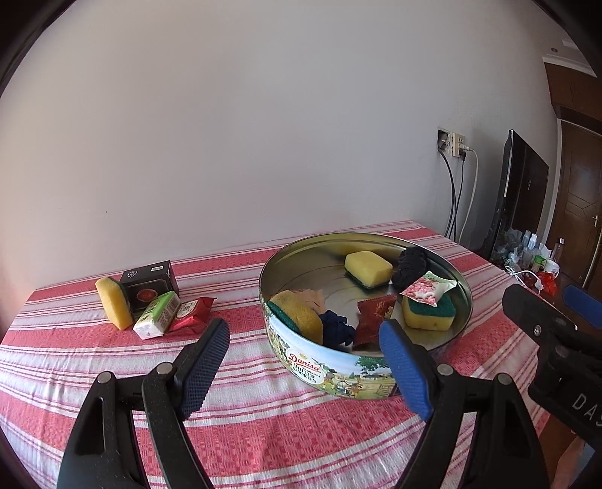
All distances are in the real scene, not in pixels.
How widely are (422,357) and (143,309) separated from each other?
365 mm

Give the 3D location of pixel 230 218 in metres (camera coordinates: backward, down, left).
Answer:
(-0.469, -0.081, 0.155)

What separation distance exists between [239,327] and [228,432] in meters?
0.142

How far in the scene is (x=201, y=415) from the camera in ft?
0.544

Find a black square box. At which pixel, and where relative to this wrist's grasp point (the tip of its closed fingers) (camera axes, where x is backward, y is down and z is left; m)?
[151, 283], offset (-0.152, 0.004, 0.220)

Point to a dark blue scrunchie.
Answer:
(339, 326)

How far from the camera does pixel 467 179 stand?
0.698m

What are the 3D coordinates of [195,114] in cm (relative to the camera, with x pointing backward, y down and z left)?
(-35.0, -27.2, 20.7)

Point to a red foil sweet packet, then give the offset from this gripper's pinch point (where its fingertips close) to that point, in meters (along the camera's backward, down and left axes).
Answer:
(192,314), offset (-0.122, 0.035, 0.134)

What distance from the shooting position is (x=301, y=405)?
18.4 centimetres

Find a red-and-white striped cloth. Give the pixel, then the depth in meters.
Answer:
[263, 424], 0.165 meters

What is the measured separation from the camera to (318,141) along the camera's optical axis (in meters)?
0.464

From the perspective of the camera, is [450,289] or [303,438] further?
[450,289]

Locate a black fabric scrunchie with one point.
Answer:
(411, 265)

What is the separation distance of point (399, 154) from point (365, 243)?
334 millimetres

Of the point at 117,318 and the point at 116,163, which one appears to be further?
the point at 116,163

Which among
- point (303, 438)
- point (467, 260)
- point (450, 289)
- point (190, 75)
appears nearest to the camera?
point (303, 438)

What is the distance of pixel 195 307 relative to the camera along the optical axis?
0.873 feet

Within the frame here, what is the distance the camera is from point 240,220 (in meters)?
0.481

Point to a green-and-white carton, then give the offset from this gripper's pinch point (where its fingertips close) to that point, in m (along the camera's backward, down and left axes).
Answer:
(157, 316), offset (-0.106, 0.038, 0.177)

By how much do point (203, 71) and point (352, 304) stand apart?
1.645 feet

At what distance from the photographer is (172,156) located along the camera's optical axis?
1.211 feet

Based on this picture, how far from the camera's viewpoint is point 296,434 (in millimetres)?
158
